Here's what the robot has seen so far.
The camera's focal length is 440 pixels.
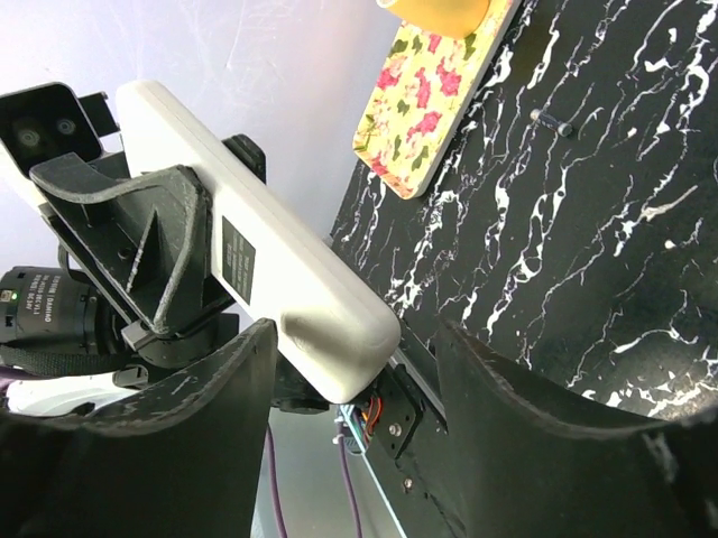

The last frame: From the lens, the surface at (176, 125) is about 0.15 meters away.
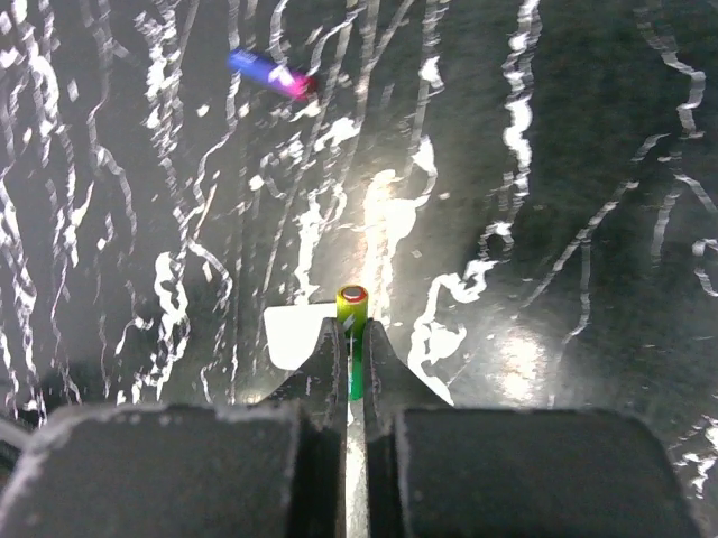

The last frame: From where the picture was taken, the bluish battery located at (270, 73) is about 0.20 meters away.
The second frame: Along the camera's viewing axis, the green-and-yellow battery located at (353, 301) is 0.14 meters out.
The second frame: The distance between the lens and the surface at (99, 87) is 0.26 meters.
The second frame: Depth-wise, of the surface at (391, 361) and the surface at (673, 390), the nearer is the surface at (391, 361).
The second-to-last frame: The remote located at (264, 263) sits 0.14 meters from the camera.
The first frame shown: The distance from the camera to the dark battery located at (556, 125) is 0.36 meters.
